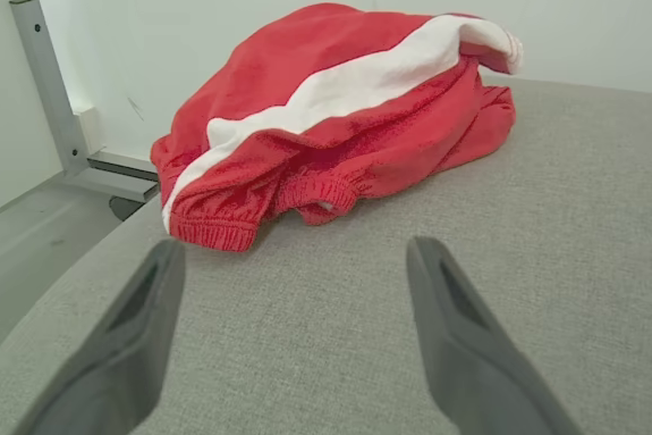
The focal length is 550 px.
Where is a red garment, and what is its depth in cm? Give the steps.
Location: (347, 106)
Edges: (161, 179), (508, 33)
Span in the image = sqrt((508 - 161)**2 + (179 - 33)**2) = 376 px
True span ~ 24.8 cm
Distance from the camera = focal length * true span / span in the image = 550 * 24.8 / 376 = 36.3 cm
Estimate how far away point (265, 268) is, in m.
0.307
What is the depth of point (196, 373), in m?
0.260
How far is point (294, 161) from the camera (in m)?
0.318
